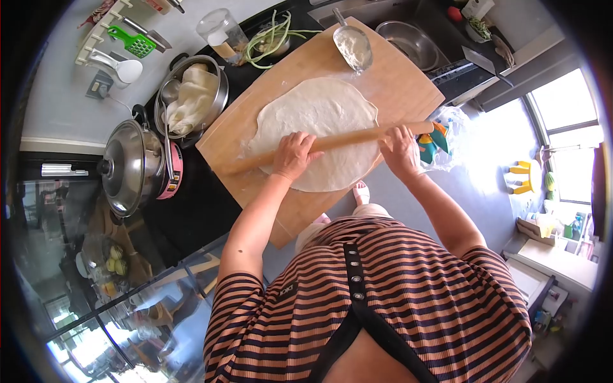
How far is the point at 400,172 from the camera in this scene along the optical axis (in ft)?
1.197

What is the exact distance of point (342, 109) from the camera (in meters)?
0.459

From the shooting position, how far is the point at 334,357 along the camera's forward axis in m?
0.128

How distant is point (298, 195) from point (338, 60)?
1.307ft

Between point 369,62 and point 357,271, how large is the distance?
49.9 centimetres

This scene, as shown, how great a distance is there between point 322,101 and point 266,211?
0.998ft

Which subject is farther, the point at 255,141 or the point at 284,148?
the point at 255,141

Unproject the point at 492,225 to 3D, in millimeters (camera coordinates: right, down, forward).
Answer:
(1410, 248, 983)

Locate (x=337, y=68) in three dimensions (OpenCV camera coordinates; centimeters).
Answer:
(8.4, -34.5, 46.8)

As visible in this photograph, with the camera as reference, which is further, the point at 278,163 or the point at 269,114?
the point at 269,114

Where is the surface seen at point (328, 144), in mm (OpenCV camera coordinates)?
(49, -108, 434)

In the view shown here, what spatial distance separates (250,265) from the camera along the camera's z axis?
0.299 metres

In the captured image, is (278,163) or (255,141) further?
(255,141)

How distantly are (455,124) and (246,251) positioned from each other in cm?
71.7

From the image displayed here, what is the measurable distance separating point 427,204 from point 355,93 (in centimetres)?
32.3

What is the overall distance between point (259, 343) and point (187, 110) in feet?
1.898

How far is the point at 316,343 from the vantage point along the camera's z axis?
14.4 centimetres

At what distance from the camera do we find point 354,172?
0.468 metres

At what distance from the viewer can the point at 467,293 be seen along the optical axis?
139mm

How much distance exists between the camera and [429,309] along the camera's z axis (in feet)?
0.467

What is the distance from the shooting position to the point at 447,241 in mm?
305
